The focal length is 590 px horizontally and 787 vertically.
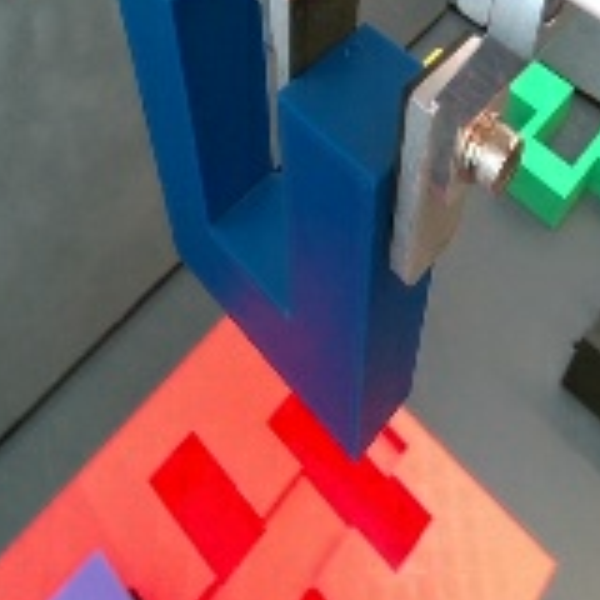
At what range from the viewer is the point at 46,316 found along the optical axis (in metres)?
0.433

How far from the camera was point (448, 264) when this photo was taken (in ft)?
1.581

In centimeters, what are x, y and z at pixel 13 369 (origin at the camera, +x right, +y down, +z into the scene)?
(-20.2, 3.7, 42.2)

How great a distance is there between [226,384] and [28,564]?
0.134 m

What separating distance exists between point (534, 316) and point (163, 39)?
37.0cm

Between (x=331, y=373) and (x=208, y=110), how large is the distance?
71 mm

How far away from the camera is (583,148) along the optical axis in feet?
1.761

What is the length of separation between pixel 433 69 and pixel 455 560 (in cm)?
25.8

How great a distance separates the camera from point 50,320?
0.434m

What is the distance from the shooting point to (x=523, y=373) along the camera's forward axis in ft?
1.420

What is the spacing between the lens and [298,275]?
0.168 meters

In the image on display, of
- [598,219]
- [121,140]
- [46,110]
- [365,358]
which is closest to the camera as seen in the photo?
[365,358]

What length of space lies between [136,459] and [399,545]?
163 mm

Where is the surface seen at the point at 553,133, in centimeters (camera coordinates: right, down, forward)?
(24.0, -11.9, 54.5)

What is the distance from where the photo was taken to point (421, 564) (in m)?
0.320

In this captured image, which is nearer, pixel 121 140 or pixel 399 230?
pixel 399 230

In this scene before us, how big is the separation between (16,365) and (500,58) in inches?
15.75

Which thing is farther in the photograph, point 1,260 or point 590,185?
point 590,185

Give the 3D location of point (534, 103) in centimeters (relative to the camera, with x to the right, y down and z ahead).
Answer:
(21.3, -13.4, 52.4)

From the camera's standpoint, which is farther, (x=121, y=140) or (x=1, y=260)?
(x=121, y=140)

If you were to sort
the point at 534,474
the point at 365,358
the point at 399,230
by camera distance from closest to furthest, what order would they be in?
1. the point at 399,230
2. the point at 365,358
3. the point at 534,474

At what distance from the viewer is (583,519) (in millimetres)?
381

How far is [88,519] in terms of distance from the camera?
0.340 m
